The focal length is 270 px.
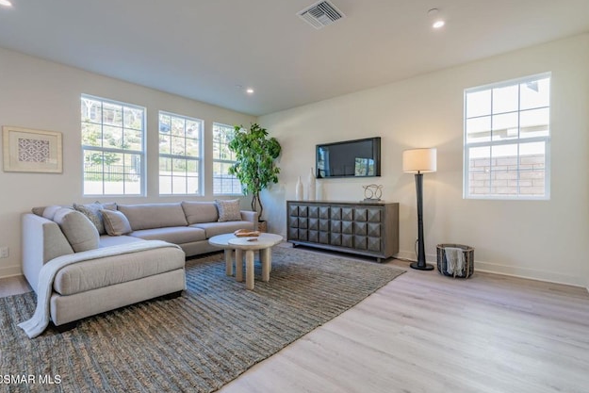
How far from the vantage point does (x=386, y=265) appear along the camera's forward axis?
3.76 meters

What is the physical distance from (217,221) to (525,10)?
4683mm

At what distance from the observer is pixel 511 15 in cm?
253

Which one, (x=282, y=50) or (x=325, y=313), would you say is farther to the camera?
(x=282, y=50)

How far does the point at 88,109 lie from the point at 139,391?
398cm

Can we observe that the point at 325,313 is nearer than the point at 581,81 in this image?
Yes

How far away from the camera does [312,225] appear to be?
4554 mm

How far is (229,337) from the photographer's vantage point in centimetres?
191

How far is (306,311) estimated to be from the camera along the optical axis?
2326 millimetres

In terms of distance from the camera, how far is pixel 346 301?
2.54 m

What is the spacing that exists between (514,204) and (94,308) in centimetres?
442

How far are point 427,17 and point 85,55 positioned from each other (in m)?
3.88

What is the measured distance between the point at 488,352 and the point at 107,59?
4826 mm

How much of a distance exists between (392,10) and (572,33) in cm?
209

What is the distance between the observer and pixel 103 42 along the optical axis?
302 cm

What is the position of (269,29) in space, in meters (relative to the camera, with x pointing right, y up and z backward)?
(-0.25, 1.71, -2.78)

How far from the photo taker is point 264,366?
1626 mm

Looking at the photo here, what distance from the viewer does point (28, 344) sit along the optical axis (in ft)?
5.88

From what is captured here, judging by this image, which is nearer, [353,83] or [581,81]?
[581,81]

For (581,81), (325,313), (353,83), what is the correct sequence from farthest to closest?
(353,83) > (581,81) > (325,313)

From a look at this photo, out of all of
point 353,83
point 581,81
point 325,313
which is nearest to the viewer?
point 325,313

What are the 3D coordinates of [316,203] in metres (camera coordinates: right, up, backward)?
(0.36, -0.11, -4.49)

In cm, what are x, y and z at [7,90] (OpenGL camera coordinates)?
(-339, 126, -320)
